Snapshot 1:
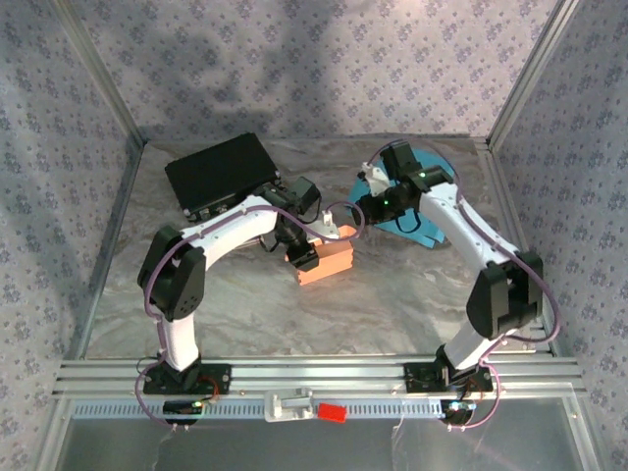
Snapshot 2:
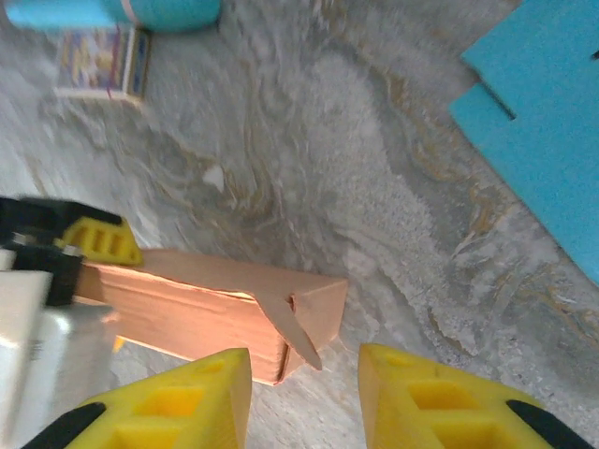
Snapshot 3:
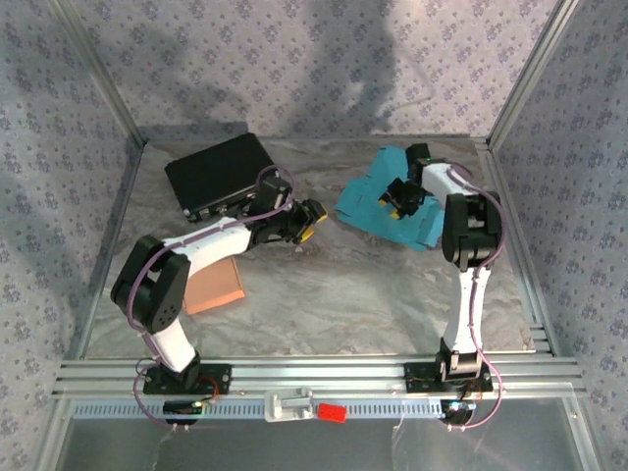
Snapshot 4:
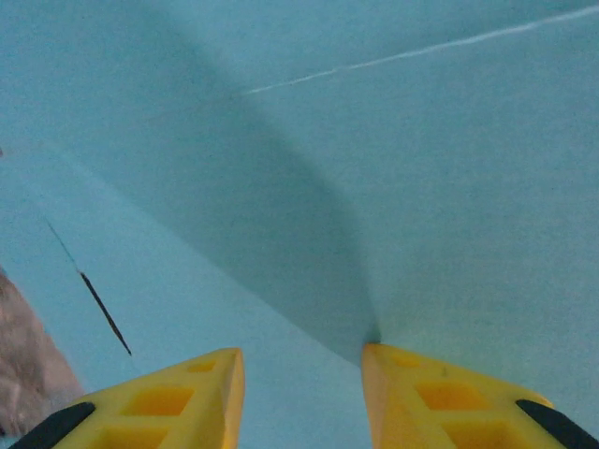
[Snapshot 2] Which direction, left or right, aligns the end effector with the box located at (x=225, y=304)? Left
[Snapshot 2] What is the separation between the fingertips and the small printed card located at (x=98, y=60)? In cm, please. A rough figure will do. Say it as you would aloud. Thirty-four centimetres
